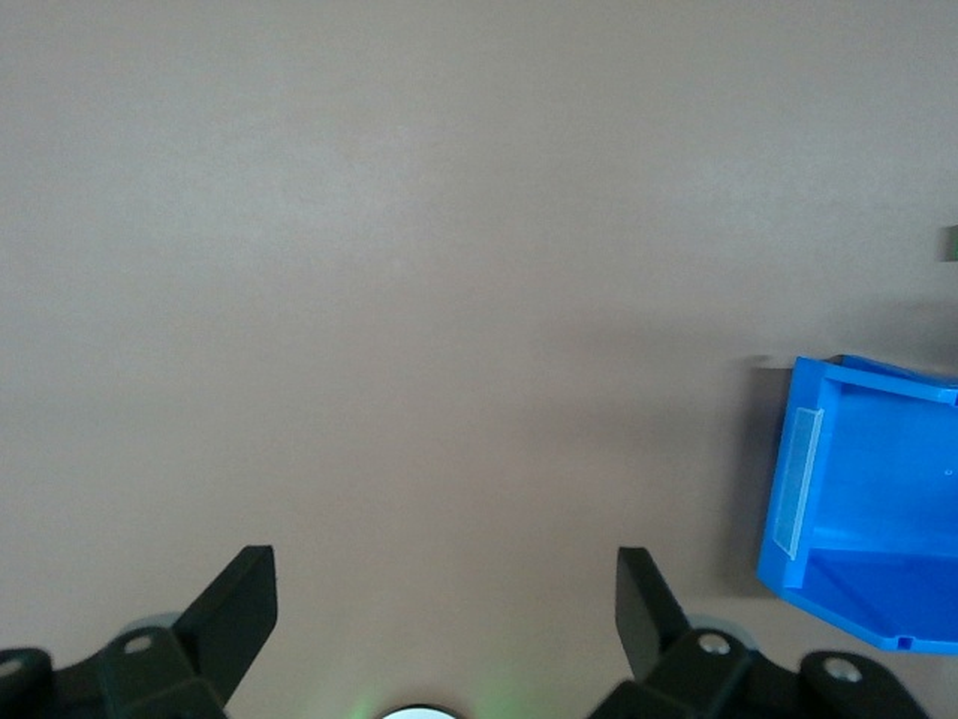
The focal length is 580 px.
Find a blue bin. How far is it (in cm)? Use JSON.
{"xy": [859, 545], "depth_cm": 64.3}
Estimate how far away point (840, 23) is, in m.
0.55
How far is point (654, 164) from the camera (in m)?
0.57
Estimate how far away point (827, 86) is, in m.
0.56
